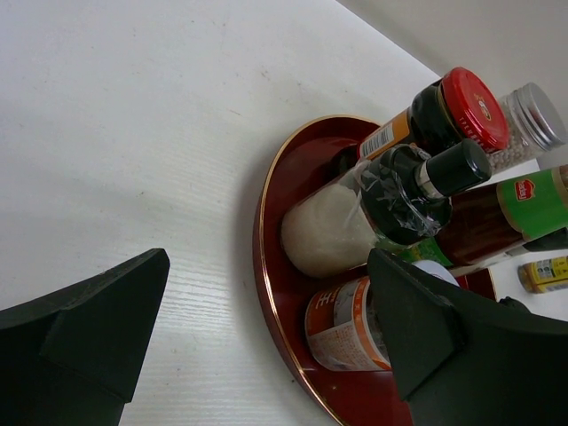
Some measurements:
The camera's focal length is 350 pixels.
(1) how far left-right is the orange-label jar at column 346, row 324 relative to the hand
Solution: 4.7 cm right.
(2) In which direction and by how much should the end effector translate sideways to align with the black-capped bottle at column 390, row 204?
Solution: 6.7 cm right.
(3) How far in front of the end effector tip, along its axis, is the black-capped bottle at column 390, row 204?
Solution: 4.4 cm.
